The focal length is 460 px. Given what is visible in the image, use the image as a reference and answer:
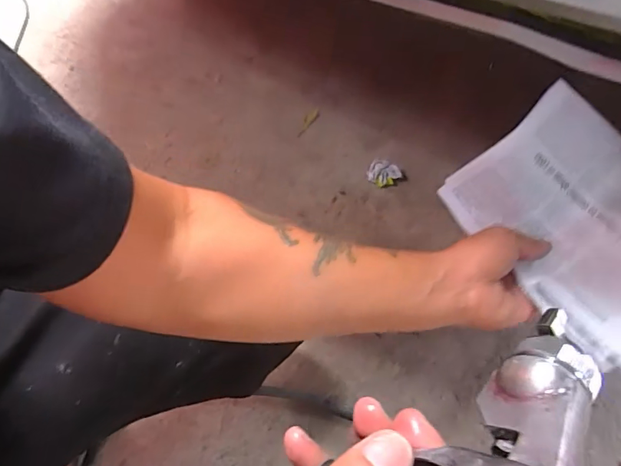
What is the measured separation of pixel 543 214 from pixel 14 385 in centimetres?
45.7

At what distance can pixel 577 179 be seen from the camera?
40.2 cm

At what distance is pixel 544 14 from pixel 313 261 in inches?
9.09

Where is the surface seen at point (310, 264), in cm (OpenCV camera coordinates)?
(0.0, 2.1, 30.4)

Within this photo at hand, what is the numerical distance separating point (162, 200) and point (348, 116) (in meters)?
0.749

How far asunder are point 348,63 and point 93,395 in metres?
0.764

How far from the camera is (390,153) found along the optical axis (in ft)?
2.905

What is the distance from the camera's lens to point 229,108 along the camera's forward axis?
1034 mm

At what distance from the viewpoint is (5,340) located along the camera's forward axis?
1.168 feet

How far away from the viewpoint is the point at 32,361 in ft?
1.158

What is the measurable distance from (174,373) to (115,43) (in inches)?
40.93

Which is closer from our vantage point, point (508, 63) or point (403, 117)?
point (508, 63)

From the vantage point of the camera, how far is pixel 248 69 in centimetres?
101.1

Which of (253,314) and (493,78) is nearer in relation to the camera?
(253,314)

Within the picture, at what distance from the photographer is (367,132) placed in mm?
925

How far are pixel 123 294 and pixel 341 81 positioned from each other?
79.6 cm

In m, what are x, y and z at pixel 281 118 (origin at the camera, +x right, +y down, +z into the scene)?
(-0.062, -0.244, 0.999)

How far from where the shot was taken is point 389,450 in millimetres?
155

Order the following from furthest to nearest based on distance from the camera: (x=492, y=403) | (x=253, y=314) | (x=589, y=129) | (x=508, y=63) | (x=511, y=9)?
(x=508, y=63)
(x=589, y=129)
(x=511, y=9)
(x=253, y=314)
(x=492, y=403)

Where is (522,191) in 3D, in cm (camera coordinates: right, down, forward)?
(18.4, -3.5, 41.1)

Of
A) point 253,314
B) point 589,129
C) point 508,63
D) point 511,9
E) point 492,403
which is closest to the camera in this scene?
point 492,403

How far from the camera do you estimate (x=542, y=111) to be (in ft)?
1.248

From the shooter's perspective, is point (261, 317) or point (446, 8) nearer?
point (261, 317)
